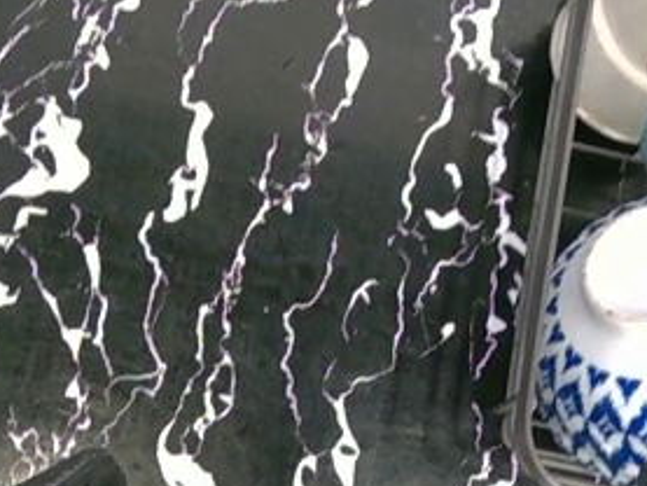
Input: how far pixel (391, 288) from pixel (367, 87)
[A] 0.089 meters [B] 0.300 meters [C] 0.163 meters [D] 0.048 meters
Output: A
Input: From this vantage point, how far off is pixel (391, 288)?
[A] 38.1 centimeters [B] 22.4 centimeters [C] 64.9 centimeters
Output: A
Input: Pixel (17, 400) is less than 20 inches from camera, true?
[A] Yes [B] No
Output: A
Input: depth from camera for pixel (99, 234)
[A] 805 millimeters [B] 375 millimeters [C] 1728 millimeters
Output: B
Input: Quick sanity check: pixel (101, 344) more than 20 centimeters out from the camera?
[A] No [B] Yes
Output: B
